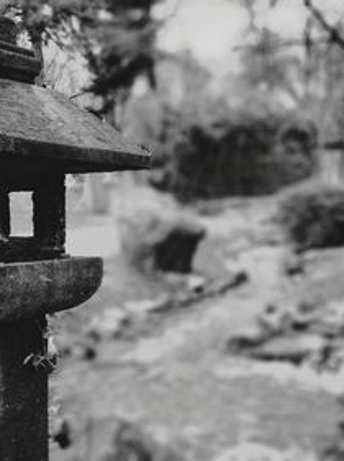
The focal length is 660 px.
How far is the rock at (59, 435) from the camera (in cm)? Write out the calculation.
Opposite edges: (61, 418), (62, 449)
True size: about 21.6 cm
Apparent size = sqrt((62 - 61)^2 + (449 - 418)^2) = 31 px
Depth = focal length * true size / apparent size = 660 * 21.6 / 31 = 459.9 cm
